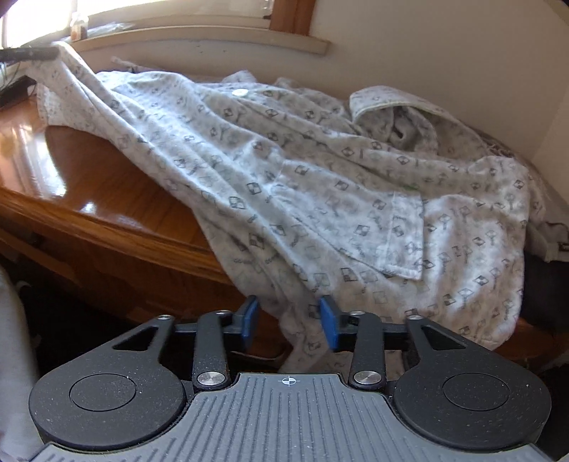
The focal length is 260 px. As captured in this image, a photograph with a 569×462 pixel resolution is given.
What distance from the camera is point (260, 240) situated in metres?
0.170

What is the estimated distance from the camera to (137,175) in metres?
0.218

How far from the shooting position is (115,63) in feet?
1.409

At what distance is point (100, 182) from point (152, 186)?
0.203ft

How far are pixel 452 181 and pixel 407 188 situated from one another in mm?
57

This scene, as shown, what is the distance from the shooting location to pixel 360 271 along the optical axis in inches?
6.97

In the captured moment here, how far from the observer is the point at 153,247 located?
0.177m

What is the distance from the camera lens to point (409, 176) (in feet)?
0.849

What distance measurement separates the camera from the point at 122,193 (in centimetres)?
20.0

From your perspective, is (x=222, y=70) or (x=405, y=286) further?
(x=222, y=70)

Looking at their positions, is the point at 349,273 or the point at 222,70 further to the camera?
the point at 222,70

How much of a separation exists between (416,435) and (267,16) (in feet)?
1.945

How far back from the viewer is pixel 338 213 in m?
0.216

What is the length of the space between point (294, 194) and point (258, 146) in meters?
0.067

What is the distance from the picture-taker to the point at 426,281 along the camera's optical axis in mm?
184

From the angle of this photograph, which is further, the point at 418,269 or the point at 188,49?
the point at 188,49

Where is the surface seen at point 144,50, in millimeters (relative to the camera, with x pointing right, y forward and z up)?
(-326, 414, 437)

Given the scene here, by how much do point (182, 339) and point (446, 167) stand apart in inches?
11.40

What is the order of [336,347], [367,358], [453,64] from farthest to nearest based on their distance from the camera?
1. [453,64]
2. [336,347]
3. [367,358]

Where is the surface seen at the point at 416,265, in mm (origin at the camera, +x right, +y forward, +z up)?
(97, 188, -16)

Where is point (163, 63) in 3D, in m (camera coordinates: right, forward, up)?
(-0.277, 0.436, 0.398)

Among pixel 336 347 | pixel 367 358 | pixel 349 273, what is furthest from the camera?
pixel 349 273

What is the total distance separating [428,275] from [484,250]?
7.6 cm
